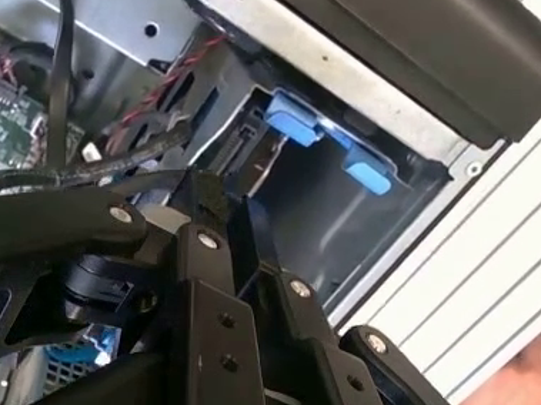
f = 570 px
The estimated depth of pixel <457, 254> from the camera is 42.2 cm.
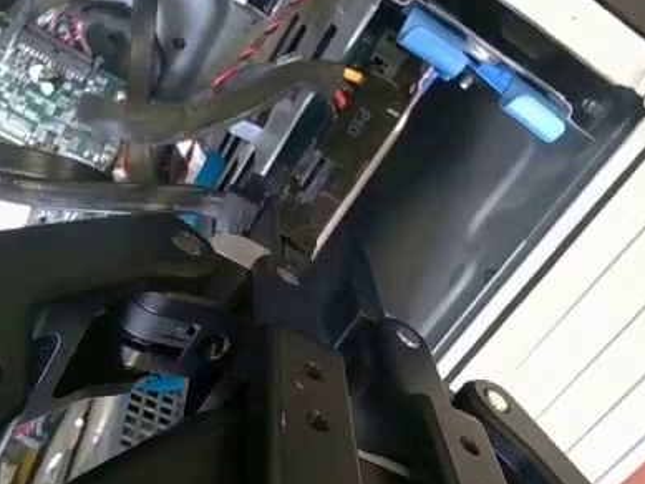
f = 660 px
The estimated depth of pixel <425, 367> from the camera is 11.5 cm.
